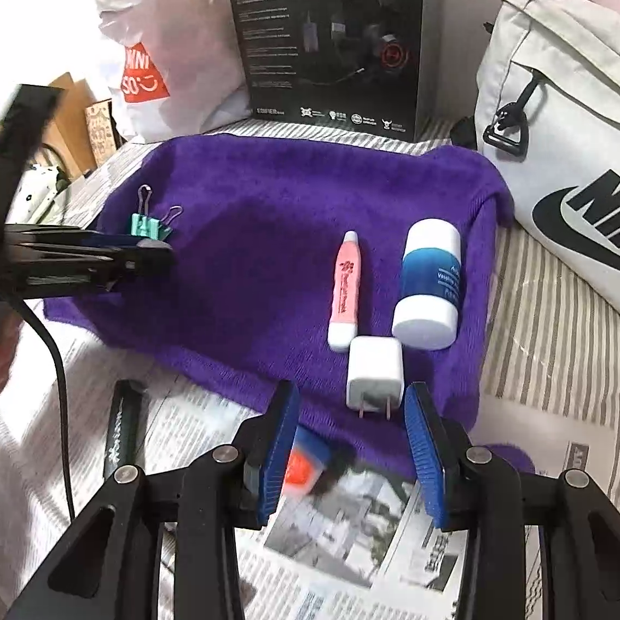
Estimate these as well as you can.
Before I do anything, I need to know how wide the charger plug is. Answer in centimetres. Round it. 3 centimeters
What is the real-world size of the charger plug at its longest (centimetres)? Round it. 4 centimeters
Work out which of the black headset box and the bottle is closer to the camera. The bottle
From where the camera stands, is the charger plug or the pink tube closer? The charger plug
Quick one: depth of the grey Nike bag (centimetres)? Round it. 16 centimeters
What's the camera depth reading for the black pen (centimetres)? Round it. 16 centimeters
